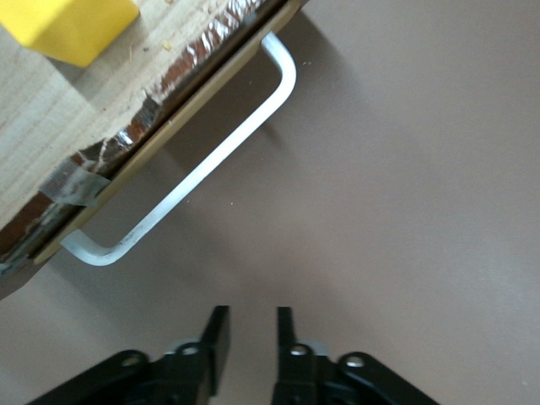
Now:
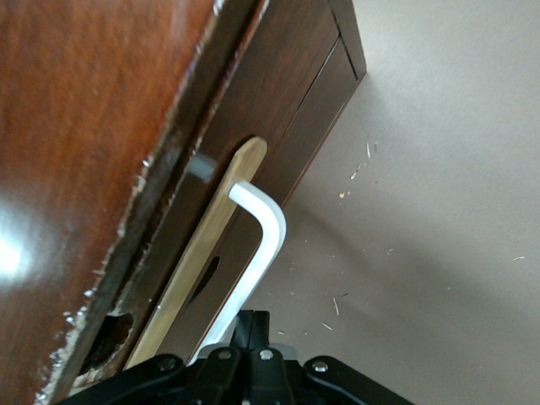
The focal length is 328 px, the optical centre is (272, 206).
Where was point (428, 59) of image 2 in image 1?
out of view
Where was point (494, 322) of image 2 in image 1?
[275, 117]
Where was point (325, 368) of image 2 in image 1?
on the gripper
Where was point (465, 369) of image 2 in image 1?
[246, 158]
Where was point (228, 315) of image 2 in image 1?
moved
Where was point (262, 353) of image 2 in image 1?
on the gripper
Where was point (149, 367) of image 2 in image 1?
on the gripper
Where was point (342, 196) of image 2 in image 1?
out of view
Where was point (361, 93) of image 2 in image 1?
out of view
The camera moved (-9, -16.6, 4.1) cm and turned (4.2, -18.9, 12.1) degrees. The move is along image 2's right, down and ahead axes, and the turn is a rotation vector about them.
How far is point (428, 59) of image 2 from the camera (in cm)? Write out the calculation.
Same point in image 1: out of view, so can't triangulate
Depth ≈ 24.8 cm
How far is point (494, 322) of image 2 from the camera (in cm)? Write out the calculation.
Same point in image 1: (275, 117)
Lens distortion: small
Without the rotation = (275, 117) rotated by (-4.2, 18.9, -12.1) degrees = (368, 128)
Shift in y = 128 − 322 = -194 px
Pixels from centre = 128 − 206 = -78 px
Depth = (focal length × move down − pixels from centre × move ahead) / shift = (328 × (-16.6) − (-78) × 4.1) / (-194) = (-5444.8 − (-319.8)) / (-194) = -5125 / (-194) = 26.4 cm
